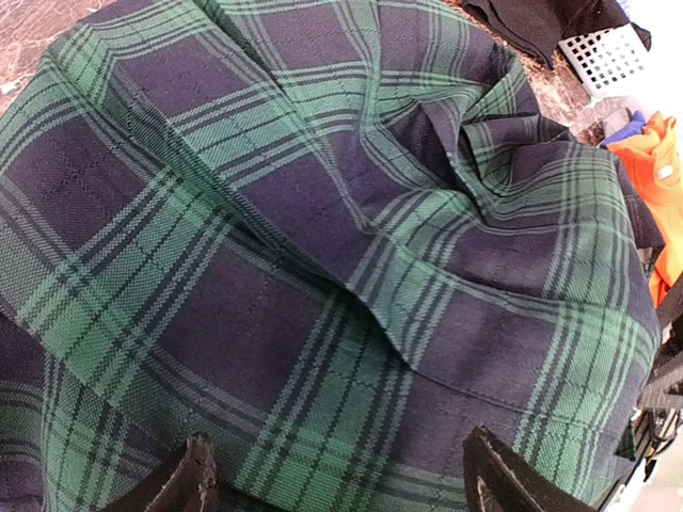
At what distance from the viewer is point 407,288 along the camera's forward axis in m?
0.13

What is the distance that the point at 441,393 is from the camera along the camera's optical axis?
112mm

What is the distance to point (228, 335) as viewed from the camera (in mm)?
108

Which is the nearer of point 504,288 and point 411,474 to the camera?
point 411,474

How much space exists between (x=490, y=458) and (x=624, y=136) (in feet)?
1.31

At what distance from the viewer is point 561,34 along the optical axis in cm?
30.8

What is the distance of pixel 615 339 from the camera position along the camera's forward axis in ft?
0.36

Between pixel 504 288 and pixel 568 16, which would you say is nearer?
pixel 504 288

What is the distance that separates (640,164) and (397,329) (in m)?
0.32

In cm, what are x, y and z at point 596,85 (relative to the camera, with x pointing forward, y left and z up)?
(33.9, -32.9, 21.4)

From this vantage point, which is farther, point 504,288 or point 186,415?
point 504,288

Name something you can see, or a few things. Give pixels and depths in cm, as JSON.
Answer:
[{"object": "black garment", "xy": [534, 27], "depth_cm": 29.7}, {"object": "white basket", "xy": [608, 53], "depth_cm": 29.2}]

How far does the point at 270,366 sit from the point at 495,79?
233 mm

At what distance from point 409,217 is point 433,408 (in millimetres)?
85

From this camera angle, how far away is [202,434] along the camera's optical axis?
0.09 m

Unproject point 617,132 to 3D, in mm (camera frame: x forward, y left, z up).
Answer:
(306, -319, 140)

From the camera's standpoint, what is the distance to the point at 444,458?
0.330 ft

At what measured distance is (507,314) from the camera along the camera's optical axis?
0.420 feet
